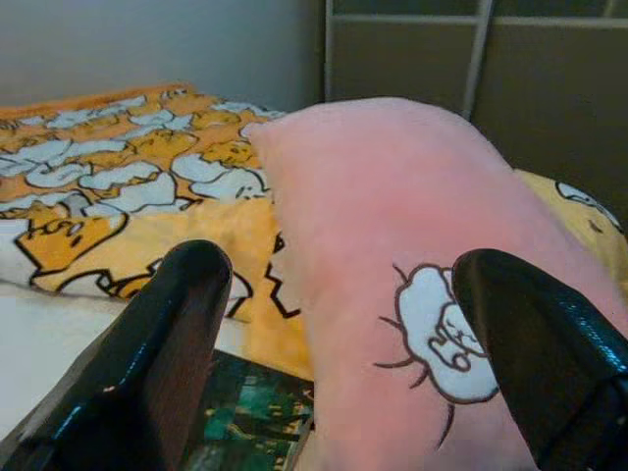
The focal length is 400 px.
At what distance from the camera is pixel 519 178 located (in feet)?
1.148

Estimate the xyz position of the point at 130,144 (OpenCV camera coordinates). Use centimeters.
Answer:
(-38.6, -18.5, 81.1)

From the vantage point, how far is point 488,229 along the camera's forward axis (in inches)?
11.09

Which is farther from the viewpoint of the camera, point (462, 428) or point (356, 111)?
point (356, 111)

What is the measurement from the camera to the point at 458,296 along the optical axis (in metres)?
0.107

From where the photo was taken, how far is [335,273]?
0.266 m

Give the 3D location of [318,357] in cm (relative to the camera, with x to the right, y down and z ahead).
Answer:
(0.0, 7.8, 25.5)

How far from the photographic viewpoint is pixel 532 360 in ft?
0.247

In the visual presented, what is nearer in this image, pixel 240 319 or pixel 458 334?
pixel 458 334

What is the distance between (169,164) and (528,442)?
2.394 feet

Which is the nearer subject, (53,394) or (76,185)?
(53,394)

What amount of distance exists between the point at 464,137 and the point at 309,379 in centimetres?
25.3

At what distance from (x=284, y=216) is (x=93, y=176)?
0.492 m

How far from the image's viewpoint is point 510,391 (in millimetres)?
83

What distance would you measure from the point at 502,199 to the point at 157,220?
394 mm

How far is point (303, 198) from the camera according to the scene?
327mm

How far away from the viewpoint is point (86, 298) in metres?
0.417
